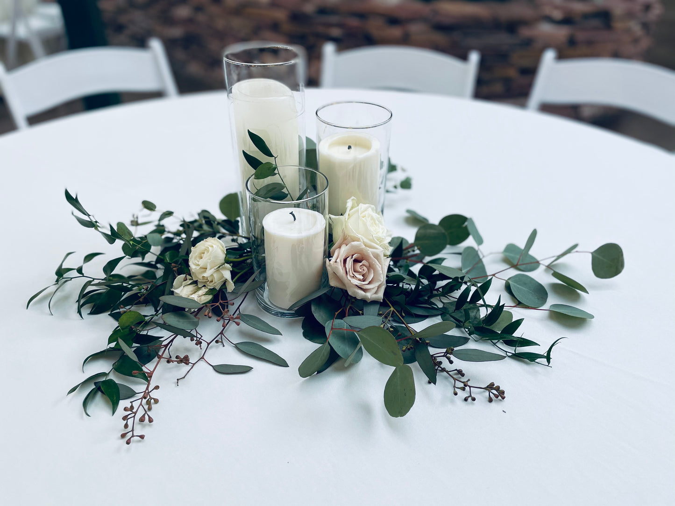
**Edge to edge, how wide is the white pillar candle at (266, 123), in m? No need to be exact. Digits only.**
0.07

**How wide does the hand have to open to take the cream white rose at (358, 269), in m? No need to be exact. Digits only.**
0.07

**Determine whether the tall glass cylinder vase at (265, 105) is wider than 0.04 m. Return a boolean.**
true

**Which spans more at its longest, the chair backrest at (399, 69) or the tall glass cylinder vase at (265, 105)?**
chair backrest

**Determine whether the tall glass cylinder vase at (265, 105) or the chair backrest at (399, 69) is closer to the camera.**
tall glass cylinder vase

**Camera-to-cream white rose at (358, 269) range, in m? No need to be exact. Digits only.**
0.74

